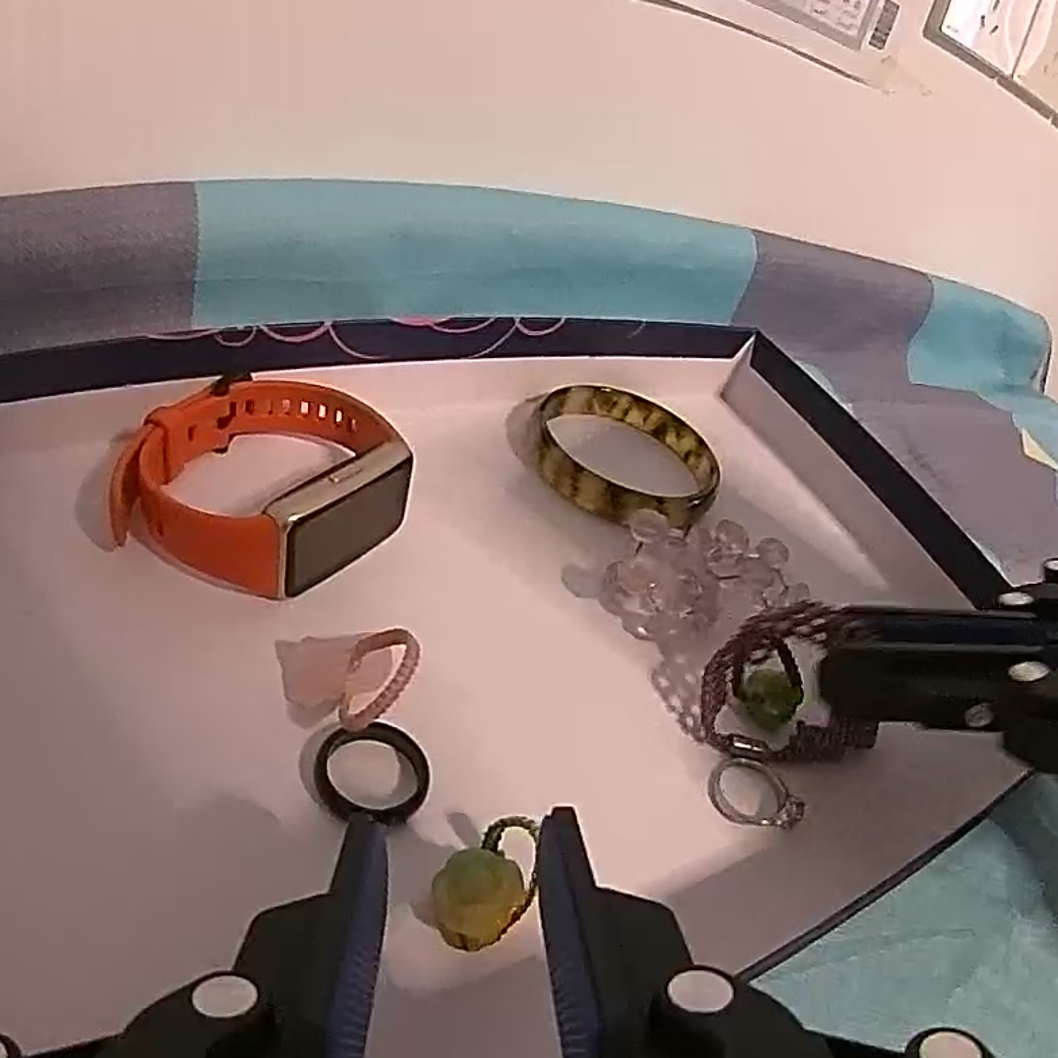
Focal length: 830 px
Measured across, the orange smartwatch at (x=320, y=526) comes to 66mm.
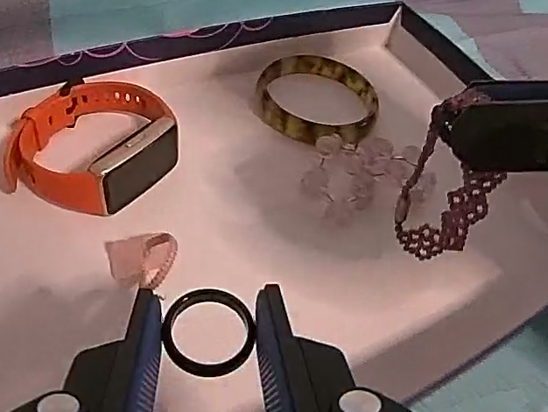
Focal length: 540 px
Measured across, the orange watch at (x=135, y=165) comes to 68mm.
